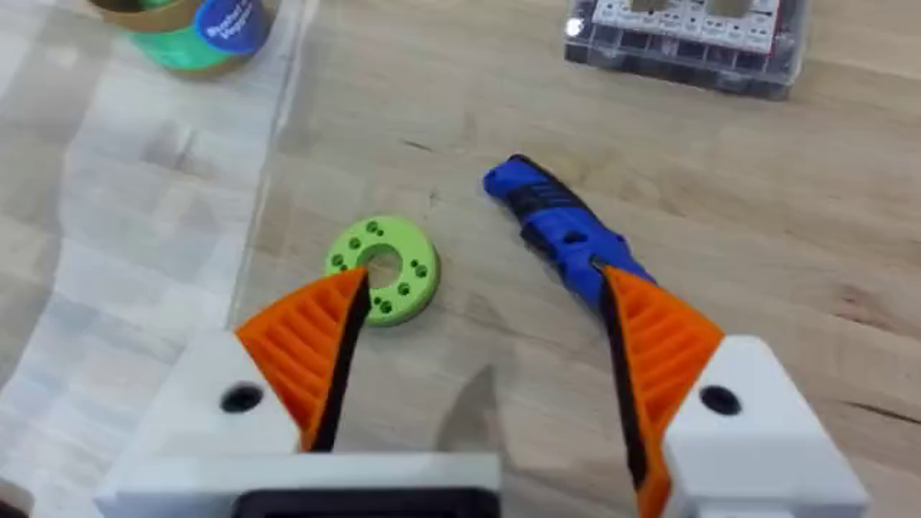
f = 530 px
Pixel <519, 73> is 0.0cm above the table.
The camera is 29.1cm above the table.
